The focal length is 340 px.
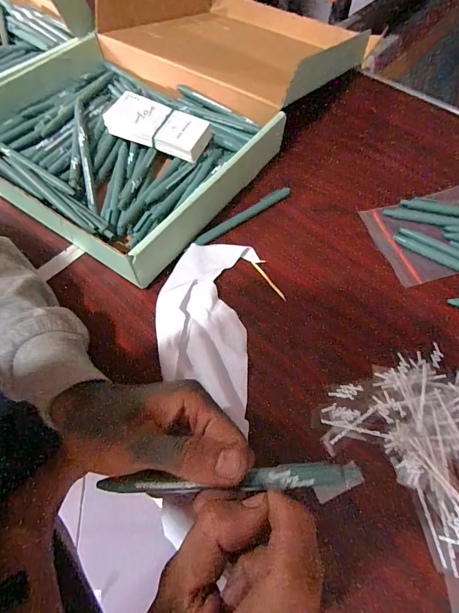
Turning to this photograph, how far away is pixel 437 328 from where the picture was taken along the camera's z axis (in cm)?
31.1

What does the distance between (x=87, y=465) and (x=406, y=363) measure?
0.265 metres

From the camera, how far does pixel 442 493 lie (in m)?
0.249

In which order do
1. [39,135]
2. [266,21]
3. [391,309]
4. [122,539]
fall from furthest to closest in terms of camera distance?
[122,539], [266,21], [39,135], [391,309]

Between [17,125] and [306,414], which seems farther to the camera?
[17,125]

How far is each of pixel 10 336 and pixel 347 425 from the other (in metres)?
0.265

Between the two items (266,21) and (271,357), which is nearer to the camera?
(271,357)

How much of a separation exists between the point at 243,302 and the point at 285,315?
0.138ft

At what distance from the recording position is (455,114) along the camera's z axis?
45.0 cm

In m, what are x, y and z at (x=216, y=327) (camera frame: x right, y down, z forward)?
(-0.012, 0.019, 0.310)

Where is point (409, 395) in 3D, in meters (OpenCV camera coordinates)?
(0.152, 0.075, 0.283)

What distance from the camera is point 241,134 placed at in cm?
40.7

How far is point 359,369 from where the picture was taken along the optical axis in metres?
0.297

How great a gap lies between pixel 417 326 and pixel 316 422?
0.443ft

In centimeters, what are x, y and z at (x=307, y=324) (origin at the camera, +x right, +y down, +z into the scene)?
(7.4, 1.7, 31.9)

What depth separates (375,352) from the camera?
0.305 m

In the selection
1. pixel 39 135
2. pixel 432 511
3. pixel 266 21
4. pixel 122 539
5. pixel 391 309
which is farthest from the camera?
pixel 122 539

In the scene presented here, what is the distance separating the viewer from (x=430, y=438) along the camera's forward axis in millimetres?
267

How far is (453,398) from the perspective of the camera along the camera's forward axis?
0.281 m

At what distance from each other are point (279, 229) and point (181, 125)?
0.163m

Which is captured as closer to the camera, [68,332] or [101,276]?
[68,332]

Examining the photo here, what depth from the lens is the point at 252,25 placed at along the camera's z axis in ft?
1.817

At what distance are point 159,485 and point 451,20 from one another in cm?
78.4
